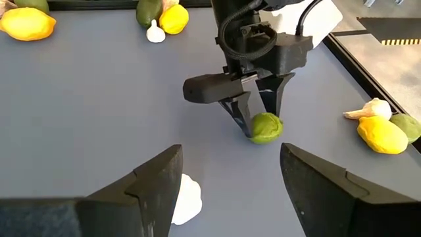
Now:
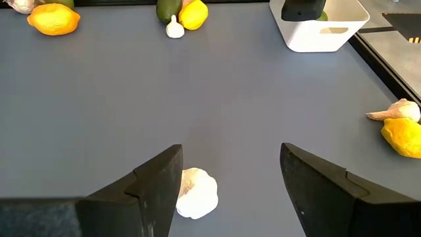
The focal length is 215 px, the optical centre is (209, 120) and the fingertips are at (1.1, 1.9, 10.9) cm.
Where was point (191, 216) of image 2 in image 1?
[175, 221]
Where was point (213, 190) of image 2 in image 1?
[197, 194]
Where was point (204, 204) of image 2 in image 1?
[189, 208]
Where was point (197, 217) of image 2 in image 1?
[181, 223]
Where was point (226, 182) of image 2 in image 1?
[210, 185]
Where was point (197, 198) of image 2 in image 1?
[181, 203]
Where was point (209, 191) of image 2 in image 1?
[193, 195]
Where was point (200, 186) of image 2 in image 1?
[185, 190]
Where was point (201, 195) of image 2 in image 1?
[186, 199]
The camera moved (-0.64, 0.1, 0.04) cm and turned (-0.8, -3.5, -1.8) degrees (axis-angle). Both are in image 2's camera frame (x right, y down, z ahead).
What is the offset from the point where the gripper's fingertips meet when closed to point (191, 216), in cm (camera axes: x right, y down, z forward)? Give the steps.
Same point in image 1: (175, 221)
Lens distortion: small
Without the rotation = (175, 221) rotated by (0.8, 3.5, 1.8) degrees = (185, 216)
Disparity in x = 185 − 191 = -6 px, too small to triangulate
Depth by eye ≈ 24.9 cm
Right of the camera = (x − centre x) × depth ÷ focal length = (191 − 209) × 24.9 ÷ 215 = -2.1 cm
Down from the camera = (y − centre y) × depth ÷ focal length = (216 − 120) × 24.9 ÷ 215 = 11.1 cm
From the fingertips = (right, down, depth) − fingertips = (-2.1, 11.1, 24.9) − (1.1, 1.9, 10.9) = (-3.2, 9.2, 14.0) cm
Is that point where the fingertips would close? no
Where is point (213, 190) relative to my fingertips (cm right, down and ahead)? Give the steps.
Same point in image 1: (197, 194)
Lens distortion: small
Without the rotation = (197, 194) rotated by (0.8, 3.5, 1.8) degrees = (208, 190)
Disparity in x = 208 − 213 = -5 px, too small to triangulate
Depth by eye ≈ 25.5 cm
Right of the camera = (x − centre x) × depth ÷ focal length = (213 − 209) × 25.5 ÷ 215 = 0.5 cm
Down from the camera = (y − centre y) × depth ÷ focal length = (190 − 120) × 25.5 ÷ 215 = 8.3 cm
From the fingertips = (right, down, depth) − fingertips = (0.5, 8.3, 25.5) − (1.1, 1.9, 10.9) = (-0.6, 6.4, 14.6) cm
Is that point where the fingertips would close? no
